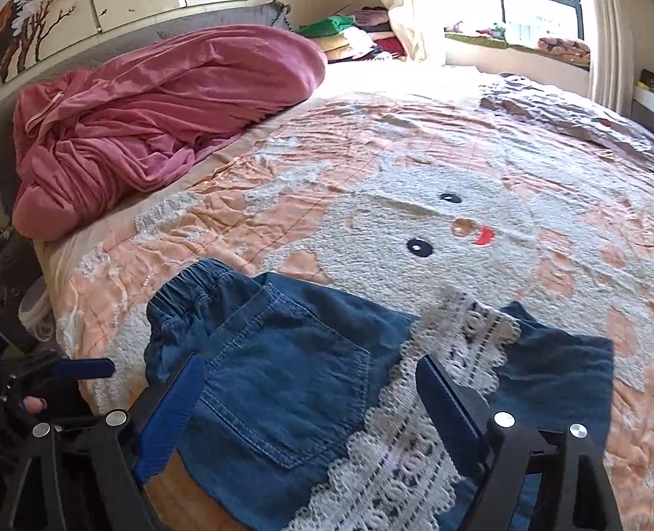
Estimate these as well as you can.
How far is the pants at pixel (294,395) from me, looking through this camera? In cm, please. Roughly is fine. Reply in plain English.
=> The pants at pixel (294,395) sits about 18 centimeters away.
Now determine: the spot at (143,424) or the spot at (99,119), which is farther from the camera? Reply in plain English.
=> The spot at (99,119) is further.
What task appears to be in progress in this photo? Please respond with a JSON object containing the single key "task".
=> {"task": "folding or arranging a denim garment"}
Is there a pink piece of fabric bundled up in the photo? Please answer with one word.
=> Yes
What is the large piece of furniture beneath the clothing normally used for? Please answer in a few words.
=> Sleeping or resting
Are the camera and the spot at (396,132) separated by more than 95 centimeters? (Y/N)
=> N.
